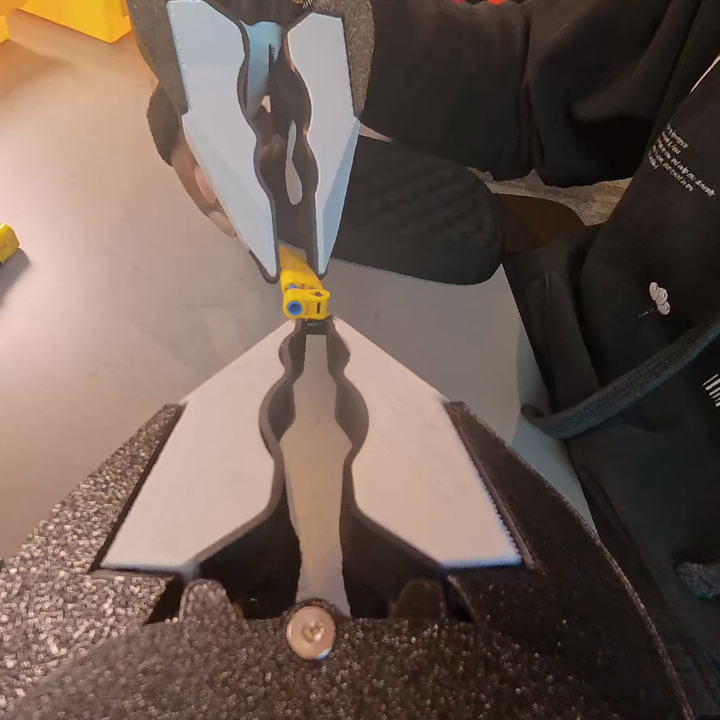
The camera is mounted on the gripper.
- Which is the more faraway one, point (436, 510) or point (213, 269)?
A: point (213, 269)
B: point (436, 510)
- A: point (213, 269)
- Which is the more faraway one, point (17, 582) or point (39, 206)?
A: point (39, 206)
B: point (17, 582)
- A: point (39, 206)
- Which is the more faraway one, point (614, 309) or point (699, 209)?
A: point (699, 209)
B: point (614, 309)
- B: point (614, 309)
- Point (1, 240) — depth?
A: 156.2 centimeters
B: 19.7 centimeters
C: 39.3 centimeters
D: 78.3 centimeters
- B: 19.7 centimeters
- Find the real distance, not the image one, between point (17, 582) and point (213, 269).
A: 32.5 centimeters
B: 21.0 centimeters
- B: 21.0 centimeters
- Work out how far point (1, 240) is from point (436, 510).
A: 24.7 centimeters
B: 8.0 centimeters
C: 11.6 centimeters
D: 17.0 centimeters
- A: 24.7 centimeters
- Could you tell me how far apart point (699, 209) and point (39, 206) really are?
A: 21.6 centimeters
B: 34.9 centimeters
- B: 34.9 centimeters
